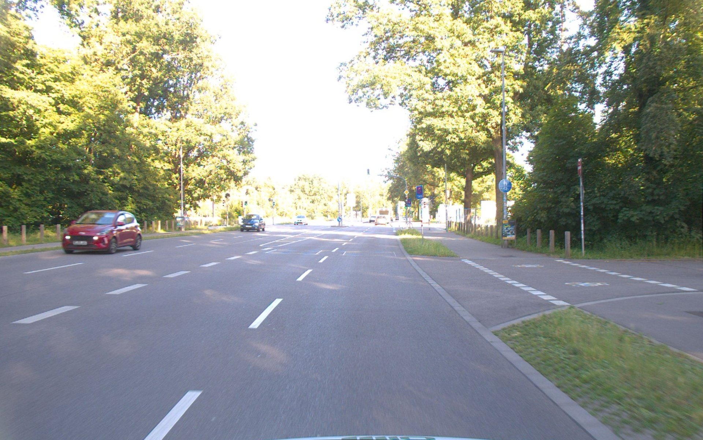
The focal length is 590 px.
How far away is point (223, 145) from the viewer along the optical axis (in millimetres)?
54840

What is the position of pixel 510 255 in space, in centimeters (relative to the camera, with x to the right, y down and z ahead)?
(581, 140, 2247)

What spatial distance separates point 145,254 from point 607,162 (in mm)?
19399

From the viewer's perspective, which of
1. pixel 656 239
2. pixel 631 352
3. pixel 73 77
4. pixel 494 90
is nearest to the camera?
pixel 631 352

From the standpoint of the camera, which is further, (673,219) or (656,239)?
(673,219)

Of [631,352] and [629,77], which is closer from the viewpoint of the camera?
[631,352]

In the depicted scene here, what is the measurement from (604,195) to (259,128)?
139ft

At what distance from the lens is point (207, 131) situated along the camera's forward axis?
165 feet

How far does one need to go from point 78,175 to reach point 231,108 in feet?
60.4

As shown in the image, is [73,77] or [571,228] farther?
[73,77]

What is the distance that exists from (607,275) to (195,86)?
4929 centimetres

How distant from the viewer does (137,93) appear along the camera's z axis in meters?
45.0

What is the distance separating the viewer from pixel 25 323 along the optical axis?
8095 mm

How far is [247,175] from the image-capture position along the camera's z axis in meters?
59.2

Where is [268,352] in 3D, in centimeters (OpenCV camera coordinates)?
(-100, 146, 670)

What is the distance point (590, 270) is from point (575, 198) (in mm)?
8279

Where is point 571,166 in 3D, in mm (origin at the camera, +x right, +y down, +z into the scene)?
(8424, -1859, 23234)

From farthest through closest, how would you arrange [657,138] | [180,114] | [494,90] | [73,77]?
[180,114] > [494,90] > [73,77] > [657,138]

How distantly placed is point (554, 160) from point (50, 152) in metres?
28.0

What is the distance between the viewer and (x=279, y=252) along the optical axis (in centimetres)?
2414

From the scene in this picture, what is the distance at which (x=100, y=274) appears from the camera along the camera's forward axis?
14.3 meters

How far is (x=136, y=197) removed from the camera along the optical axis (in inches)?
1831

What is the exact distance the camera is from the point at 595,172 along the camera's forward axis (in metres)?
21.9
